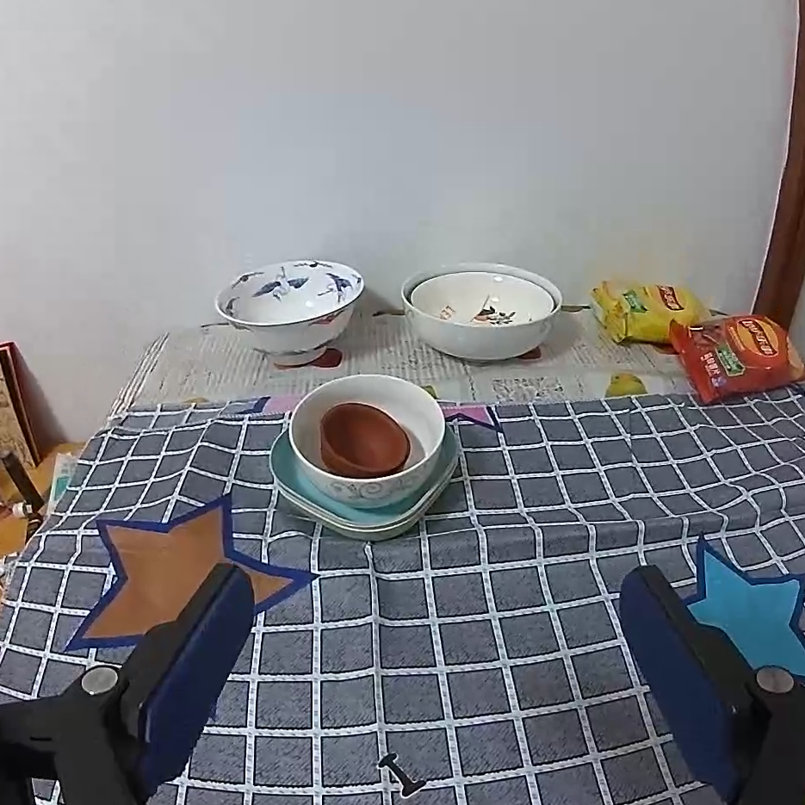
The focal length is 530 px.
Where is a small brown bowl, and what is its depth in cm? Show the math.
Location: (363, 439)
Opposite edges: (319, 440), (410, 440)
Apparent size = 410 − 319 = 91 px
Physical size ≈ 7.4 cm
Depth = focal length × physical size ÷ apparent size = 530 × 7.4 ÷ 91 = 43.1 cm
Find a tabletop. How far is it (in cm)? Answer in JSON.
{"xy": [531, 693], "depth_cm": 31.3}
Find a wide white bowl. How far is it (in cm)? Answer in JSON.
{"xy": [481, 308], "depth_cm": 70.8}
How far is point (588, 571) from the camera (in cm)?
39.0
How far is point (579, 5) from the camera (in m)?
0.508
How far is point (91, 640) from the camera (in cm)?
30.9
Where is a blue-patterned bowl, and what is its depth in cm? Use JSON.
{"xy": [289, 301], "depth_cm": 67.6}
